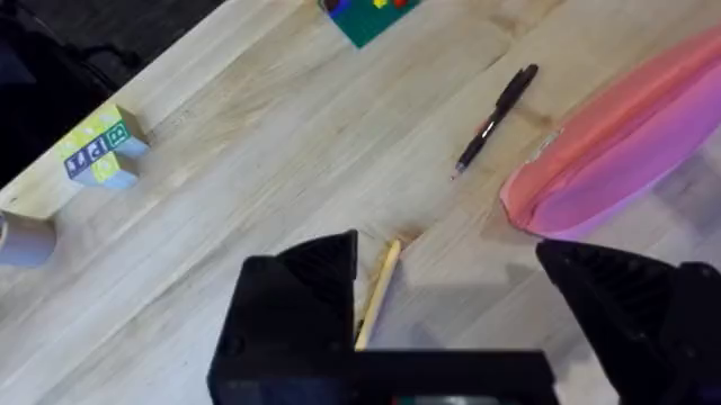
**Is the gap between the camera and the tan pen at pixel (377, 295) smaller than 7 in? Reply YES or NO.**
NO

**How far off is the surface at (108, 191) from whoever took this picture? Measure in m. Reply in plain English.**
The estimated depth of the surface at (108, 191) from the camera is 0.495 m.

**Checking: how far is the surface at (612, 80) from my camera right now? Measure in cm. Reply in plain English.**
From the viewpoint of this photo, the surface at (612, 80) is 40.1 cm away.

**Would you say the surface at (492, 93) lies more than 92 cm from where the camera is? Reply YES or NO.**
NO

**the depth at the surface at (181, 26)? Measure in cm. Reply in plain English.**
The distance between the lens and the surface at (181, 26) is 172.6 cm.

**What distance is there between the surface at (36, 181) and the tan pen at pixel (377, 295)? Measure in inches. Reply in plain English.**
The distance from the surface at (36, 181) to the tan pen at pixel (377, 295) is 18.2 in.

